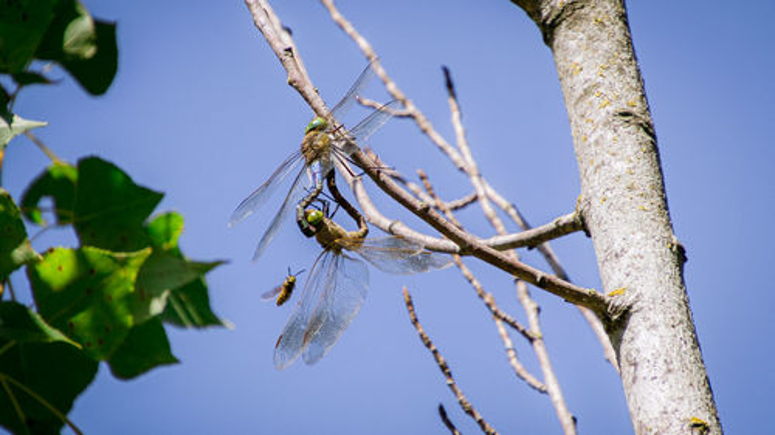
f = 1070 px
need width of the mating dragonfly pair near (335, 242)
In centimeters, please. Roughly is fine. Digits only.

9

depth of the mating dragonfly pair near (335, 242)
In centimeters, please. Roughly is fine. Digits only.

41

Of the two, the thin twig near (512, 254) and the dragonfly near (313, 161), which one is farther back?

thin twig

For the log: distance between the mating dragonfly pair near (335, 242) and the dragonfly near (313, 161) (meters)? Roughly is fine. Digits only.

0.03

